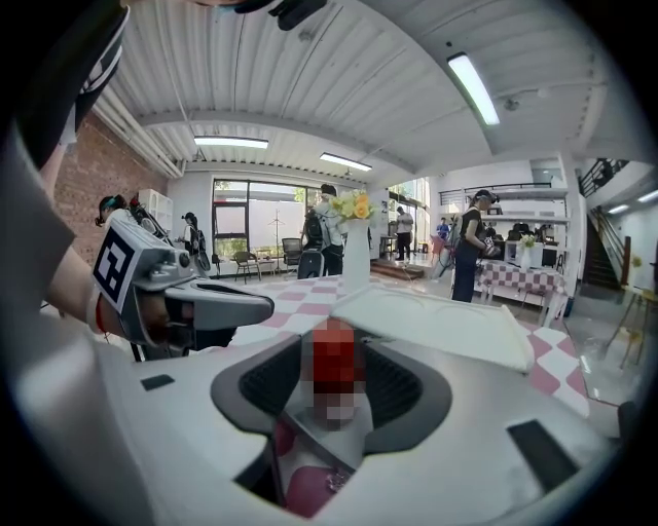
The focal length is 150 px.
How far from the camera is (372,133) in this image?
7.730 ft

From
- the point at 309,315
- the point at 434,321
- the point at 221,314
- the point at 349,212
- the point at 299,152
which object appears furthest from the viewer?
the point at 299,152

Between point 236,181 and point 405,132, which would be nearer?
point 405,132

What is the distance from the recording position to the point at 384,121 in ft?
6.577

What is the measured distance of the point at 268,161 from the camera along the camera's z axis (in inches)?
135.26

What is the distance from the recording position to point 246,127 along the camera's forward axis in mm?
2038

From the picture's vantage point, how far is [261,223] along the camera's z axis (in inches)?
160.22

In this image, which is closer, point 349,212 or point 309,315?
point 309,315

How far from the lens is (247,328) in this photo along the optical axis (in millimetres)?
281

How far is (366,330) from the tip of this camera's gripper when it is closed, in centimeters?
9.2

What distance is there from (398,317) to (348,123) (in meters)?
3.086

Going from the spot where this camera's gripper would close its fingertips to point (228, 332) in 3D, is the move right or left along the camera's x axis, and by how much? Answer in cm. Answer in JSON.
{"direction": "left", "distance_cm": 10.3}

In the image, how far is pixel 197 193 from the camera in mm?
3061

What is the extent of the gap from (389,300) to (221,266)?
14.195 feet

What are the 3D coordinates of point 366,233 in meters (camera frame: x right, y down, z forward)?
(0.123, -0.079, 0.499)

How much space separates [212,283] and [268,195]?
14.835 feet

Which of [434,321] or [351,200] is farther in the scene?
[351,200]

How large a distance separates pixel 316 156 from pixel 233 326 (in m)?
4.089

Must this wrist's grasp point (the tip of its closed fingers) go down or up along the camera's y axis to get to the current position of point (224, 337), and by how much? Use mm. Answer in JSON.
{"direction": "down", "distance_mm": 36}

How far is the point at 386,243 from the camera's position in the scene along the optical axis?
526.0 cm

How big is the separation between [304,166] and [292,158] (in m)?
0.551

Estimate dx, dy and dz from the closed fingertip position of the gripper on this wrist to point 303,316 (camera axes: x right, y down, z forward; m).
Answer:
(-0.051, 0.084, 0.235)

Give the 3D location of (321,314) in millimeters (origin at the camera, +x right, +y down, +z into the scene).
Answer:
(-18, 135, 352)

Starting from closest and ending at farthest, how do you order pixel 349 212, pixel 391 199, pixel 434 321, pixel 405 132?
pixel 434 321
pixel 349 212
pixel 405 132
pixel 391 199

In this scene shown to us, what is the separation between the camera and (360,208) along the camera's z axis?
16.66 inches

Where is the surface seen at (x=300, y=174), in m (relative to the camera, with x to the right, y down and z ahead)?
(-0.799, -2.365, 4.031)

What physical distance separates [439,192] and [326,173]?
15.312 feet
